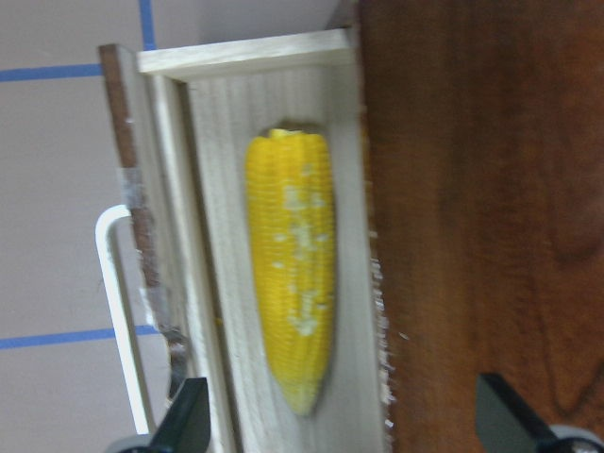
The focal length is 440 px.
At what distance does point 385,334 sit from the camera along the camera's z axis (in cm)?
21.2

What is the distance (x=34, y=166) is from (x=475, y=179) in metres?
0.39

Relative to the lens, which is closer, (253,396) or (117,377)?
(253,396)

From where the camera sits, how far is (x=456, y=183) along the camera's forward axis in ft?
0.65

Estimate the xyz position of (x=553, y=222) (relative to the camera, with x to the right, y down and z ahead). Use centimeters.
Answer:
(11.5, -0.3, 20.2)

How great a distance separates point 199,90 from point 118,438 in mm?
365

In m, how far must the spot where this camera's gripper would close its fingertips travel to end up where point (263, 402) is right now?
0.23

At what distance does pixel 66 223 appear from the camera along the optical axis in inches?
16.23

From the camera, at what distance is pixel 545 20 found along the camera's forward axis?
7.43 inches

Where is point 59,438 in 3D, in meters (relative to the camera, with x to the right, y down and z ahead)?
(-0.252, 0.216, 0.448)

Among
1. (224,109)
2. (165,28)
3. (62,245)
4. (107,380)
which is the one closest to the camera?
(224,109)

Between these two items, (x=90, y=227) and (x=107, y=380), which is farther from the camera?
(x=107, y=380)

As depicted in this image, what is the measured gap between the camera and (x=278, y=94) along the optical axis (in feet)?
1.08

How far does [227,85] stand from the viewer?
1.082 feet

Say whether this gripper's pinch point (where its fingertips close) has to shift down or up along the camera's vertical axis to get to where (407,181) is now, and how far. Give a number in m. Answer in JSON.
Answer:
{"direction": "up", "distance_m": 0.079}

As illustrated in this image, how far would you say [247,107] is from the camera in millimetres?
330

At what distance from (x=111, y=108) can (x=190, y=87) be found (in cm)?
11.0

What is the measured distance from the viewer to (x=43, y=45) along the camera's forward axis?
38.3 centimetres

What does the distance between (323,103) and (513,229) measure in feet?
0.58

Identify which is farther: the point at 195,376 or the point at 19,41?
the point at 19,41

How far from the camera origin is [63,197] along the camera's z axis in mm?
408

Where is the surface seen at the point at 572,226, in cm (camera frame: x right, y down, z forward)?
(12.5, -0.1, 20.3)

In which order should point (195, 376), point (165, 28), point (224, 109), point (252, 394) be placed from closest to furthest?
1. point (195, 376)
2. point (224, 109)
3. point (252, 394)
4. point (165, 28)

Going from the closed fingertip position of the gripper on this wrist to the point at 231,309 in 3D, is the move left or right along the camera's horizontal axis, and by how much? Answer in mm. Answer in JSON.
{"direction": "left", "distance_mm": 72}

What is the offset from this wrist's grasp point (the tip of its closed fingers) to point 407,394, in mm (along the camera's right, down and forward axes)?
(39, 26, 60)

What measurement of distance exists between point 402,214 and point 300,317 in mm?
116

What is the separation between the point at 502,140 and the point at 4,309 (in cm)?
45.5
